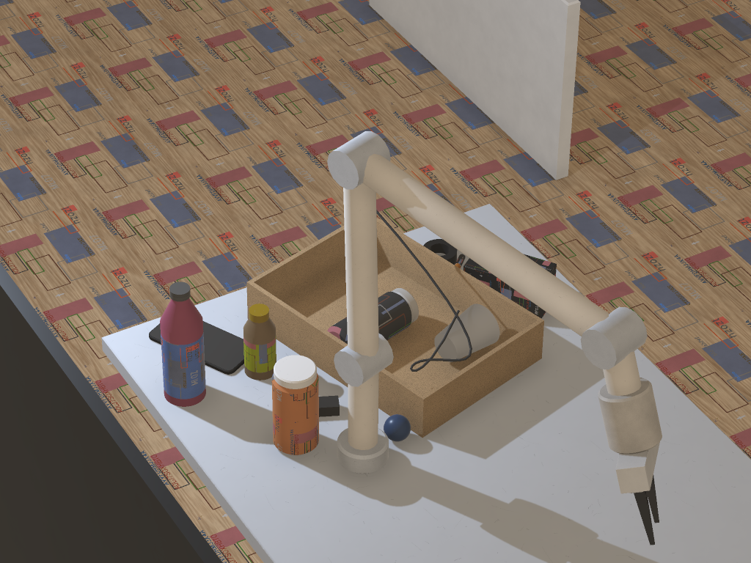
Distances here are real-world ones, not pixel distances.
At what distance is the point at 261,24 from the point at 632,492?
10.047 ft

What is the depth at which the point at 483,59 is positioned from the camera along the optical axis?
221.55 inches

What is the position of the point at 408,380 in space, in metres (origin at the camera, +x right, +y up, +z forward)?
(0.050, -0.150, 3.747)

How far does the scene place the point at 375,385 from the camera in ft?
11.517

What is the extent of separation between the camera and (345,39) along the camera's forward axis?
19.509ft

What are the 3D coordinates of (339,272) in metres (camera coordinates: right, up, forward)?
(-0.057, 0.015, 3.952)

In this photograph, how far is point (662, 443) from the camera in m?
3.647

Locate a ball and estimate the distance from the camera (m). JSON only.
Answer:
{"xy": [397, 427], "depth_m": 3.618}

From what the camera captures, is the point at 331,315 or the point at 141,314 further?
the point at 141,314

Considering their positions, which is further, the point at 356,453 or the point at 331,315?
the point at 331,315

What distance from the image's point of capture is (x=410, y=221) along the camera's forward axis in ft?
17.666

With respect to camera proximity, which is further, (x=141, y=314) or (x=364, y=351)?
(x=141, y=314)

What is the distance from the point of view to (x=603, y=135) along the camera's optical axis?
5.644 metres

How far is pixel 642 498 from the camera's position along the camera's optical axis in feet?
10.350

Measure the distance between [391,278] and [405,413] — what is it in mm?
348

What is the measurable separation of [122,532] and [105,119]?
8.092ft

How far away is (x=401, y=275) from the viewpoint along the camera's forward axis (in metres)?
3.948

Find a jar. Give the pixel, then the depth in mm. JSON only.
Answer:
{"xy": [295, 405], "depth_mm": 3551}

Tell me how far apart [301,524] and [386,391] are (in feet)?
0.883
